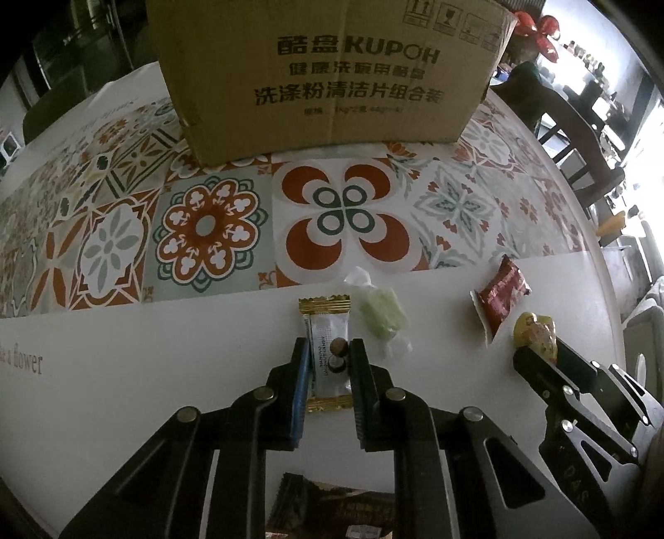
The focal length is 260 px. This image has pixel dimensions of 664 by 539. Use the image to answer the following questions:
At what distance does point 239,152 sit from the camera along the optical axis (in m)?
0.158

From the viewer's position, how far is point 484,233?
16.1 cm

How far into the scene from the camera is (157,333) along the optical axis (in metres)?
0.122

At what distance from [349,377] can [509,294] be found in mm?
105

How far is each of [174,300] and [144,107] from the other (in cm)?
30.2

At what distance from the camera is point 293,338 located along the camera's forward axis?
0.127 m

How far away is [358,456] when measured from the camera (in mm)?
107

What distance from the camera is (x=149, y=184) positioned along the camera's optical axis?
0.160m

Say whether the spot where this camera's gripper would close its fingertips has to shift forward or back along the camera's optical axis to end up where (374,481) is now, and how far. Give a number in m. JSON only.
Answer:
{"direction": "back", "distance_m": 0.029}

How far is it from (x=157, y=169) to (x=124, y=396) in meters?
0.178

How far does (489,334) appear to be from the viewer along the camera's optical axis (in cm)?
12.1

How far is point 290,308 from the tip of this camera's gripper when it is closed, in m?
0.029

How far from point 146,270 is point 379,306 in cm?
14.6

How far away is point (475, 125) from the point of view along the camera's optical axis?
0.220 m

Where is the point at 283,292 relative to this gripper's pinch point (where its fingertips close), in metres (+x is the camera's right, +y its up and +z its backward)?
(-0.024, 0.029, -0.005)

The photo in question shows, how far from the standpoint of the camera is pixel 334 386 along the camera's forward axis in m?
0.113

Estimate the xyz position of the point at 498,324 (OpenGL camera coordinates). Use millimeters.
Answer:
(97, -24, -121)

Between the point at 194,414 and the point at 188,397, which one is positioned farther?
the point at 188,397

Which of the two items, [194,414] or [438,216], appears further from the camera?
[438,216]

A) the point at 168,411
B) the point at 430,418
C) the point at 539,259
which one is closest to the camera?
the point at 430,418

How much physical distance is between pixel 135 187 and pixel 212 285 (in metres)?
0.129

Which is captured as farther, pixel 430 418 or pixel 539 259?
pixel 539 259

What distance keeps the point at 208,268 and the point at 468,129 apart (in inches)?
11.19

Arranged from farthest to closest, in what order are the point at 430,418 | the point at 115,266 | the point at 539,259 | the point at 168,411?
the point at 539,259, the point at 115,266, the point at 168,411, the point at 430,418

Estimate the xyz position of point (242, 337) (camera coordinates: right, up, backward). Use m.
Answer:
(-0.045, -0.029, -0.125)

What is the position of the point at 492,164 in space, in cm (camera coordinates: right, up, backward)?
(16.0, 11.5, -19.3)

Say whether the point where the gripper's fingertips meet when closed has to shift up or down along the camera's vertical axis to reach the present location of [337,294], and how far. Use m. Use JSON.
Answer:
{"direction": "up", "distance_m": 0.028}
